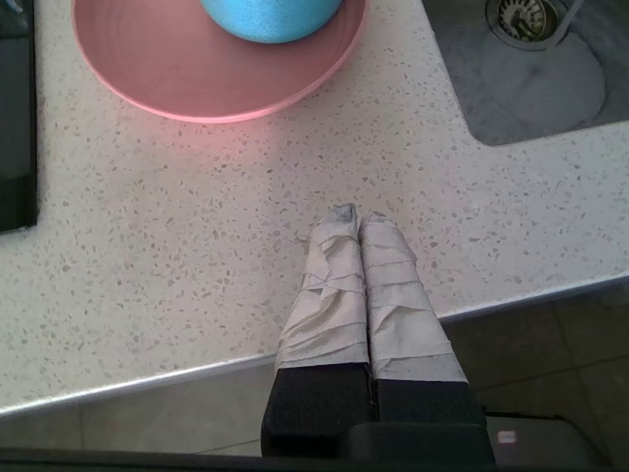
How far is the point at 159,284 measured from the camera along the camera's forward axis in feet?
0.88

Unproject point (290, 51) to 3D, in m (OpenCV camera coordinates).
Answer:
(-0.017, -0.133, 0.309)

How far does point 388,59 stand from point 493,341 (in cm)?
102.9

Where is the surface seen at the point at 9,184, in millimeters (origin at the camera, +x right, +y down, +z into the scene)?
(-204, -34, 282)

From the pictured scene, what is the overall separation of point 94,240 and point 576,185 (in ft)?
1.05

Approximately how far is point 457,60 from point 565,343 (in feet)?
3.55

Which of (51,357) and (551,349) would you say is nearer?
(51,357)

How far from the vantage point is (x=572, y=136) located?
29.4 centimetres

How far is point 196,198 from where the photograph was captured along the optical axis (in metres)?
0.28

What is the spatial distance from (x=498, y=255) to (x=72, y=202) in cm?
28.1

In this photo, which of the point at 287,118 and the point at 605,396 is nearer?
the point at 287,118

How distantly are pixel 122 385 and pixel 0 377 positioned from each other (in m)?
0.07

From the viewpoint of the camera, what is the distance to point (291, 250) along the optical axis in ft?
0.89

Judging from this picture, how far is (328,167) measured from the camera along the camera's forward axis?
0.29m

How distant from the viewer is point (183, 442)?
1.09m

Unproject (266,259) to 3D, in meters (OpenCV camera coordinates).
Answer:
(-0.030, 0.015, 0.271)

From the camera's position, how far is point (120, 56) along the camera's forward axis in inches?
11.70

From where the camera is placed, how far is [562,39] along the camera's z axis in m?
0.32

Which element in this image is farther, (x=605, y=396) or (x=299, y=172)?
(x=605, y=396)

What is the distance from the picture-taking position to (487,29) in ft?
1.05

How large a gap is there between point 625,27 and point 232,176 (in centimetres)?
31.5
